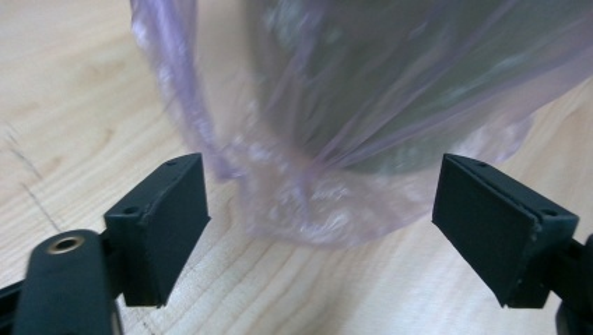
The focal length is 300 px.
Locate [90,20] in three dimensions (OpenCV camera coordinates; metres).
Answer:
(-0.191, -0.136, 0.278)

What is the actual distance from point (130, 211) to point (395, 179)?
0.15 m

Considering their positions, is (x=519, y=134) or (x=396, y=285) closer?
(x=396, y=285)

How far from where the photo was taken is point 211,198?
16.9 cm

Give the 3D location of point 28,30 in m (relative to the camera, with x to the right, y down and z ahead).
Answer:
(-0.232, -0.119, 0.261)

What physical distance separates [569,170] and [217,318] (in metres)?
0.23

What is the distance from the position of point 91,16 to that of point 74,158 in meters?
0.18

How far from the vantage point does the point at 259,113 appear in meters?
0.21

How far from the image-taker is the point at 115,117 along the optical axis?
8.00 inches

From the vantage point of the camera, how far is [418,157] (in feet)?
0.64

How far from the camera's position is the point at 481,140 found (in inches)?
8.23

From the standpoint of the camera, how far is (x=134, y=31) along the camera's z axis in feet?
0.88

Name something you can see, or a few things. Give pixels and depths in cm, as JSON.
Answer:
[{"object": "crumpled bag hem", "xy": [315, 210], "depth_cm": 16.9}]

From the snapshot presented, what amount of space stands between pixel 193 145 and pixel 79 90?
0.344 feet

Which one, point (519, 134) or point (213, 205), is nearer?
point (213, 205)

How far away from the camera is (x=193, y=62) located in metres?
0.24

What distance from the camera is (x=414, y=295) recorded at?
0.472 feet

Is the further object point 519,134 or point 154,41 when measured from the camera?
point 154,41
